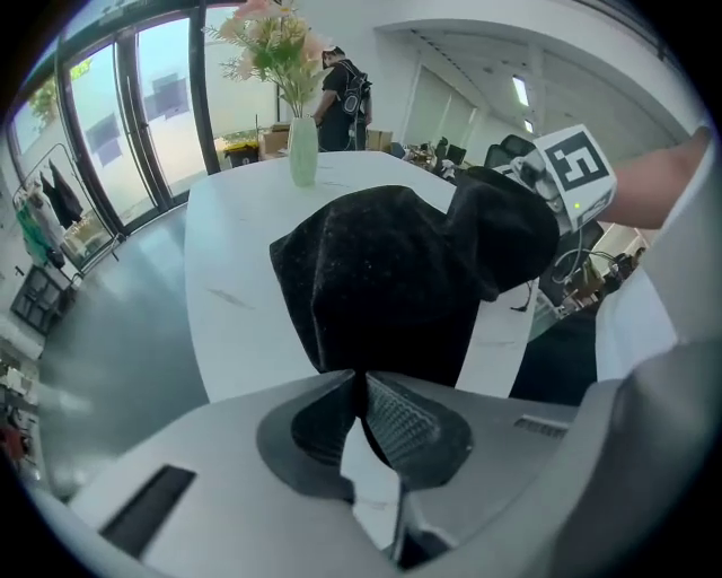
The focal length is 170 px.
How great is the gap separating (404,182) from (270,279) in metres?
0.413

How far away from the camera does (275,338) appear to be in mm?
132

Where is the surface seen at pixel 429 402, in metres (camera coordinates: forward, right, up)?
(0.063, 0.030, -0.050)

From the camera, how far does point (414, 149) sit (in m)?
3.139

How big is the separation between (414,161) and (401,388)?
14.537ft

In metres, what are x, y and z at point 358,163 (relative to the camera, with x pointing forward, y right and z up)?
(0.458, -0.006, 0.384)

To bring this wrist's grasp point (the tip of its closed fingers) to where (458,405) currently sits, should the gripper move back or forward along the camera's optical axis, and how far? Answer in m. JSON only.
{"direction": "back", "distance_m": 0.052}

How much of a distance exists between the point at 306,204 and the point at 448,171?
3.870 metres

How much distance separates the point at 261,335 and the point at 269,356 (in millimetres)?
20

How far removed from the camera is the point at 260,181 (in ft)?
1.022

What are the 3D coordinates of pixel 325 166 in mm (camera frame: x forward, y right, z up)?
(402, -94, 329)

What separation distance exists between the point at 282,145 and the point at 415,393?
2.410 meters

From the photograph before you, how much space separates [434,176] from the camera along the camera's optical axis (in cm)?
50.1

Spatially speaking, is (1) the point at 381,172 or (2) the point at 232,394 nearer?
(2) the point at 232,394

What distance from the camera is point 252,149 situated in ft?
4.958

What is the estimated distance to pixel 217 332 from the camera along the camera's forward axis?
125 millimetres

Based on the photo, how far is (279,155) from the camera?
4.728 feet

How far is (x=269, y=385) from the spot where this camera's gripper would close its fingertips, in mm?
80

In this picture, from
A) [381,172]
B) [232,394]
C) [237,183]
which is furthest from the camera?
[381,172]

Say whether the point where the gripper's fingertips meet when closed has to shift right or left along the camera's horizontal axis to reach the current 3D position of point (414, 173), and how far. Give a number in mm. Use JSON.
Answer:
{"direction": "right", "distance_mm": 168}

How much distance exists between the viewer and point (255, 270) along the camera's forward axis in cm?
17.0

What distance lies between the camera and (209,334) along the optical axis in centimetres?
12.2

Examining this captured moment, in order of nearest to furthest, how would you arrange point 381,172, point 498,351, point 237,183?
point 498,351
point 237,183
point 381,172

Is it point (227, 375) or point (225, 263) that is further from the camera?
point (225, 263)

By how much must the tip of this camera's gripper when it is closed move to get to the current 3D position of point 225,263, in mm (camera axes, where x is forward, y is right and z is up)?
(59, -167, 81)

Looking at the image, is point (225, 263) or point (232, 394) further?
point (225, 263)

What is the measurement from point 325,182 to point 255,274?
0.893 feet
